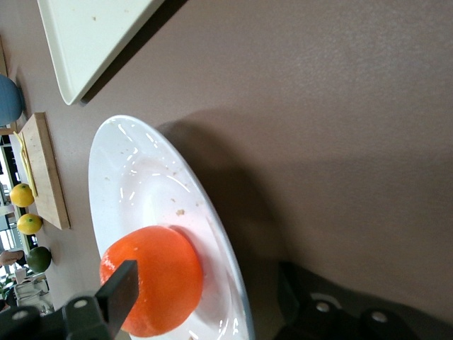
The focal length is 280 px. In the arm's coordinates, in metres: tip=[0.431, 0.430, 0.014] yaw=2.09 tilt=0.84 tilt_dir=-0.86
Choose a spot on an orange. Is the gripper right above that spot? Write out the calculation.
Orange: pixel (163, 280)
Going straight down, the gripper lands at: (235, 257)
Gap right in the picture ≈ -0.023 m
Gap up in the picture ≈ -0.009 m
Picture right, in the arm's axes = (cos(yaw), sin(yaw)) = (cos(2.09), sin(2.09)) = (-0.496, 0.868)
Picture up, in the arm's axes = (-sin(yaw), cos(yaw)) = (-0.868, -0.496)
Move = gap right * picture right + gap up * picture up = -0.023 * (-0.496, 0.868) + (-0.009) * (-0.868, -0.496) = (0.019, -0.015) m
Goal = tip + move = (0.431, 0.430) + (0.019, -0.015) = (0.450, 0.415) m
Distance to move = sqrt(0.019^2 + (-0.015)^2) = 0.024 m
Lined up (within 0.02 m)? 0.024 >= 0.02, so no
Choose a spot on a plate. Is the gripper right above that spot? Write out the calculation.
Plate: pixel (141, 184)
Going straight down, the gripper lands at: (235, 257)
Gap right in the picture ≈ -0.103 m
Gap up in the picture ≈ 0.029 m
Picture right, in the arm's axes = (cos(yaw), sin(yaw)) = (cos(2.09), sin(2.09)) = (-0.496, 0.868)
Picture up, in the arm's axes = (-sin(yaw), cos(yaw)) = (-0.868, -0.496)
Move = gap right * picture right + gap up * picture up = -0.103 * (-0.496, 0.868) + 0.029 * (-0.868, -0.496) = (0.026, -0.104) m
Goal = tip + move = (0.431, 0.430) + (0.026, -0.104) = (0.457, 0.326) m
Distance to move = sqrt(0.026^2 + (-0.104)^2) = 0.107 m
Lined up (within 0.02 m)? 0.107 >= 0.02, so no
